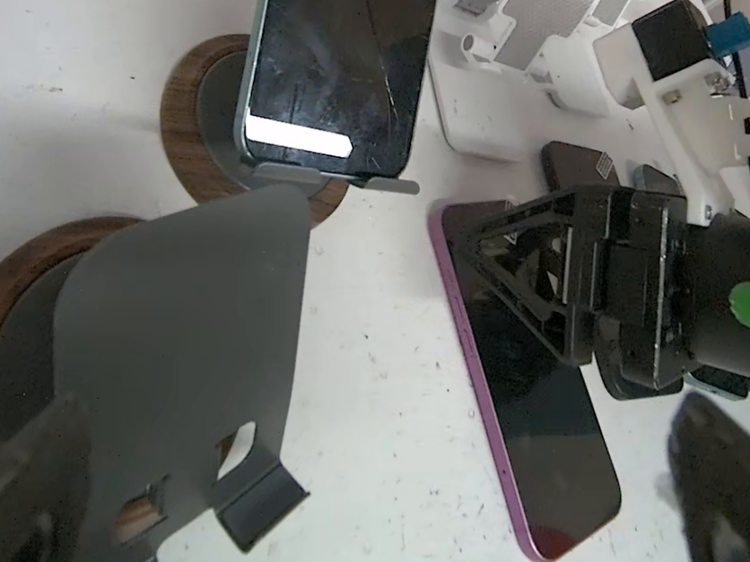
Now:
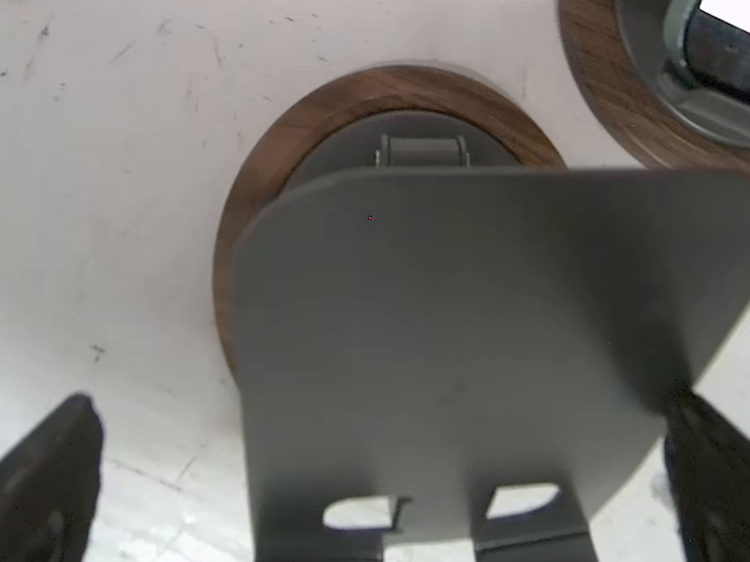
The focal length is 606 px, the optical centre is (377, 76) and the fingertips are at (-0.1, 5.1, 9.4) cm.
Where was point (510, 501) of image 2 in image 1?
[230, 457]
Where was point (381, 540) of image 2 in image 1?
[153, 540]
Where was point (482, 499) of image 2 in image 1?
[214, 463]
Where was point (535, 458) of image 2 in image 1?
[240, 408]
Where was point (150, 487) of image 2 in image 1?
out of view
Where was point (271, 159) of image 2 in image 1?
out of view
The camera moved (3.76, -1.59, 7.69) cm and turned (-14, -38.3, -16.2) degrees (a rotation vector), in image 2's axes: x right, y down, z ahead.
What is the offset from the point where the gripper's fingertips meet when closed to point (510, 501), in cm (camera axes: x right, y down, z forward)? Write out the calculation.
Match in image 1: (230, 457)
Lens distortion: small
Corrected for the turn = (230, 457) rotated by (14, 38.3, 16.2) degrees = (568, 284)
Shift in y = 284 - 501 = -217 px
Pixels from centre = 284 - 76 = 208 px
Depth = (focal length · move down - pixels from centre · move ahead) / shift = (606 · (-1.59) - 208 · 7.69) / (-217) = (-963.54 - 1599.52) / (-217) = -2563.06 / (-217) = 11.8 cm
Right of the camera ≈ 2.6 cm
Down from the camera ≈ 7.8 cm
Offset = (right, down, depth) - fingertips = (2.6, 7.8, 11.8) - (-0.1, 5.1, 9.4) = (2.7, 2.7, 2.4) cm
If I closed now, would that point be between the fingertips? no
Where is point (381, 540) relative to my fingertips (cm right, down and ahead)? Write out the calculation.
Match in image 1: (153, 540)
Lens distortion: small
Corrected for the turn = (153, 540) rotated by (14, 38.3, 16.2) degrees = (490, 307)
Shift in y = 307 - 540 = -233 px
Pixels from centre = 307 - 76 = 231 px
Depth = (focal length · move down - pixels from centre · move ahead) / shift = (606 · (-1.59) - 231 · 7.69) / (-233) = (-963.54 - 1776.39) / (-233) = -2739.93 / (-233) = 11.8 cm
Right of the camera ≈ 0.1 cm
Down from the camera ≈ 8.5 cm
Offset = (right, down, depth) - fingertips = (0.1, 8.5, 11.8) - (-0.1, 5.1, 9.4) = (0.2, 3.4, 2.4) cm
If I closed now, would that point be between the fingertips? no
